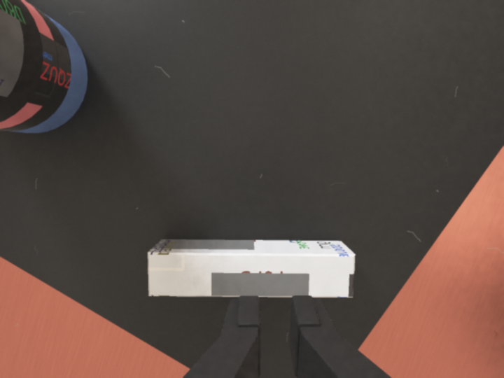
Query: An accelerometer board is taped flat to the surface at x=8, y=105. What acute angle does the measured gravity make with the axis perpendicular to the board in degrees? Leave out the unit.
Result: 90
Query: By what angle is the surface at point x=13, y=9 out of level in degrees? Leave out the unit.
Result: 90
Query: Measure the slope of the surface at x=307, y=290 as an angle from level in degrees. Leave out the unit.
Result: 0
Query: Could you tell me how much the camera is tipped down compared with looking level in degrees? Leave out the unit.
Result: 84
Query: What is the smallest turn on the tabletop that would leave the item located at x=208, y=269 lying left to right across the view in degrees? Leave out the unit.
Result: 1
